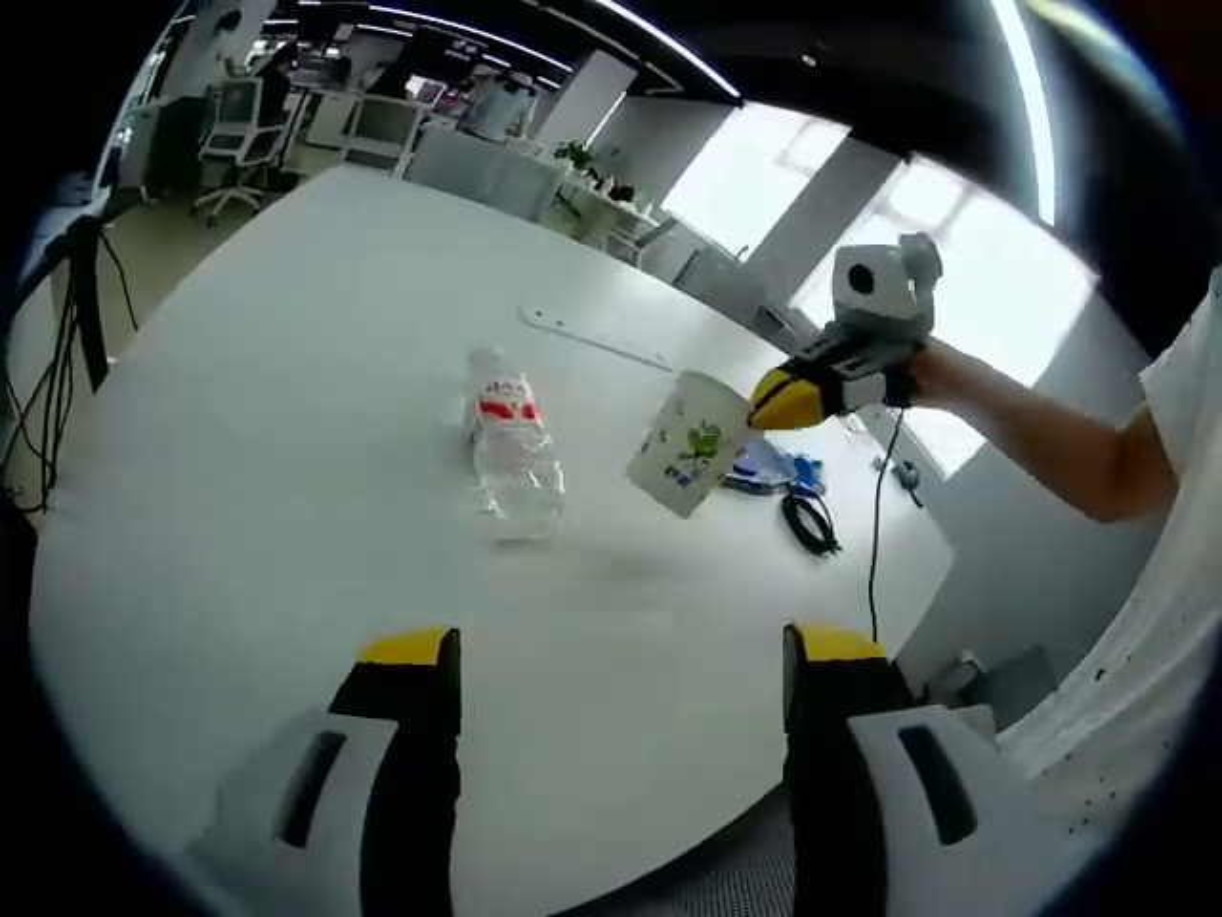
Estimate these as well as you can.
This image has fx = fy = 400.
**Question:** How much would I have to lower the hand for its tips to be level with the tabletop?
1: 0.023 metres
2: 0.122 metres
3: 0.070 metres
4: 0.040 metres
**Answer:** 2

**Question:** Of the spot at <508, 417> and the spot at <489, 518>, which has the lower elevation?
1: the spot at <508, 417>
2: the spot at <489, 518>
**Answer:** 2

